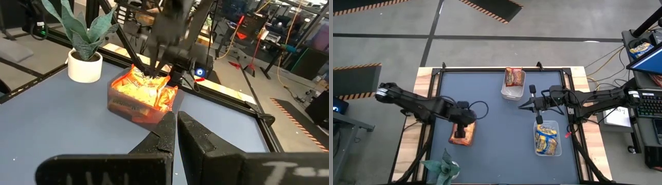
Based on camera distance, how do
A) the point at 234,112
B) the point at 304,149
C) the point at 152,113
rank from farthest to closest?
the point at 304,149
the point at 234,112
the point at 152,113

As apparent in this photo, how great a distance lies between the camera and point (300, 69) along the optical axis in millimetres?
4573

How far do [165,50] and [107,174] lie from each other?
1.089 ft

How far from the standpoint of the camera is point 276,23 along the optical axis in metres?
4.144

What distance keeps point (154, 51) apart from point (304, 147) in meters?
2.722

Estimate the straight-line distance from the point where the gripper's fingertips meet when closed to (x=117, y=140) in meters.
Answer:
0.315

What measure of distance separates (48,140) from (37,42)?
255.4 centimetres

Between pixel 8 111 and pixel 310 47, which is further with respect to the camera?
pixel 310 47

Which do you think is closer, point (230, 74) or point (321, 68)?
point (230, 74)

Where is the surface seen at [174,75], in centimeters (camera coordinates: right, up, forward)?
(4.1, 6.8, 64.2)

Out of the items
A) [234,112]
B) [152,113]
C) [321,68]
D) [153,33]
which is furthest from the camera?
[321,68]

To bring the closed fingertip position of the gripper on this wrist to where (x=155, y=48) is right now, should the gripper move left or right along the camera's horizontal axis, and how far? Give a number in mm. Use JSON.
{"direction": "left", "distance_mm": 28}

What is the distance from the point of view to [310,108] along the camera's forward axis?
3063 millimetres

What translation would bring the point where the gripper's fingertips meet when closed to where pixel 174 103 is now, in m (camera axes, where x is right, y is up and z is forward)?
(0.026, -0.014, 0.465)

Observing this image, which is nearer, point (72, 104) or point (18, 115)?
point (18, 115)

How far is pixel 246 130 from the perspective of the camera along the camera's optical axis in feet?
1.895

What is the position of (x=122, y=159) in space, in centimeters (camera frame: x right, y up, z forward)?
(-0.8, -1.4, 3.4)

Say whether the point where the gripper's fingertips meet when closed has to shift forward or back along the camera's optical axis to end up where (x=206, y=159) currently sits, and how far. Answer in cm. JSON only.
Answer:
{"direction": "back", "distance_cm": 5.3}

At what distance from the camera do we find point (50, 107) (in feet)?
1.314

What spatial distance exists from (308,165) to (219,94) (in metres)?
0.704

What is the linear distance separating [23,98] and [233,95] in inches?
29.43

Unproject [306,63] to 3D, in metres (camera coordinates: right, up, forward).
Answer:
(3.857, 0.812, 4.478)

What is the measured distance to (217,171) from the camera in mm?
47

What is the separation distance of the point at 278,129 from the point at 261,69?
108.58 inches

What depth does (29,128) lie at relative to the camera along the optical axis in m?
0.343

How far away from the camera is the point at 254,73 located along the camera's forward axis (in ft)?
13.281

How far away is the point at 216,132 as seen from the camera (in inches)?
20.46
